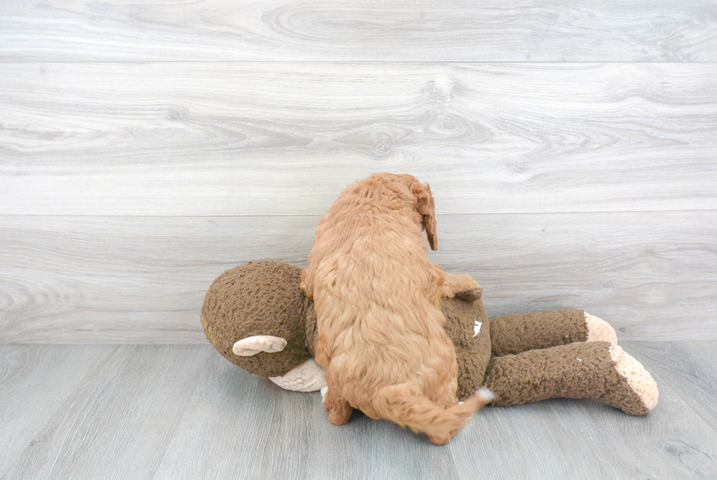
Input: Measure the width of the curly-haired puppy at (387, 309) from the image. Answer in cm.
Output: My estimate is 17.8 centimetres.
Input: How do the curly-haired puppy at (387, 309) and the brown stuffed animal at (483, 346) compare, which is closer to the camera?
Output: Pretty sure it's the curly-haired puppy.
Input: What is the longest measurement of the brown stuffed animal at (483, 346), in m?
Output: It's about 0.596 metres long.
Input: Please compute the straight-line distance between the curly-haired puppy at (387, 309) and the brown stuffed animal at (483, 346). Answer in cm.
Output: 20.3 centimetres or so.
